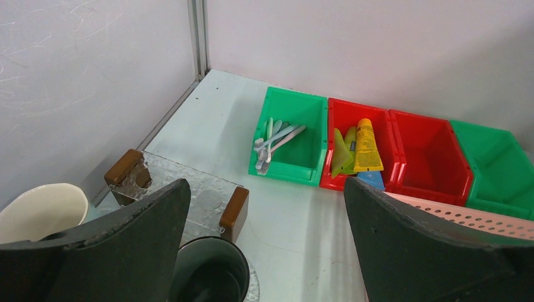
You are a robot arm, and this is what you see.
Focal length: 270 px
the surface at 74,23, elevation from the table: 21.8 centimeters
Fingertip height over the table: 27.0 centimeters
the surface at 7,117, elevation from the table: 16.3 centimeters
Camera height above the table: 39.4 centimeters
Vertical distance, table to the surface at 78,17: 22.3 centimeters
